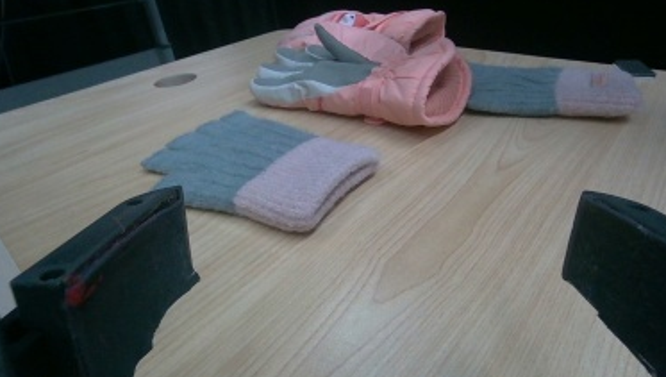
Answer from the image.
Prompt: Which of the spot at 613,356 and the grey glove located at 259,165 is at the front, depth-wise? Tell me briefly.
Response: Closer: the spot at 613,356

Prompt: Which of the spot at 315,79 and the spot at 286,218 is at the front, depth-wise? Tell me briefly.
Response: Closer: the spot at 286,218

Prompt: Which of the spot at 390,34 and the spot at 256,168 is at the front, depth-wise? Tell me briefly.
Response: Closer: the spot at 256,168

